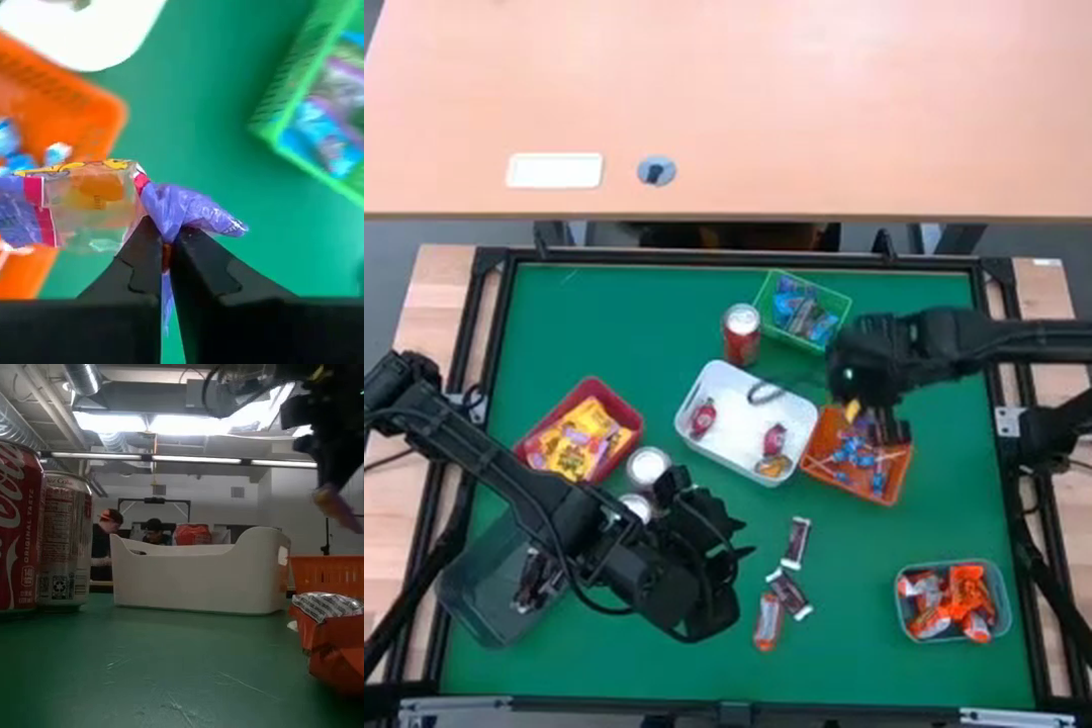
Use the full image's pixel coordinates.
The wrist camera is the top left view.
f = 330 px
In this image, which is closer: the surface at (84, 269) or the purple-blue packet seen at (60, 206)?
purple-blue packet seen at (60, 206)
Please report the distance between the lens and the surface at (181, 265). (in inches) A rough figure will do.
3
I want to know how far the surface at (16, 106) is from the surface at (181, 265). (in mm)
173
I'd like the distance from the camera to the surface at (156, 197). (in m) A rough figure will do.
0.10
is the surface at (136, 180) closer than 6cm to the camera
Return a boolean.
False
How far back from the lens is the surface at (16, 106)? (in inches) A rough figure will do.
8
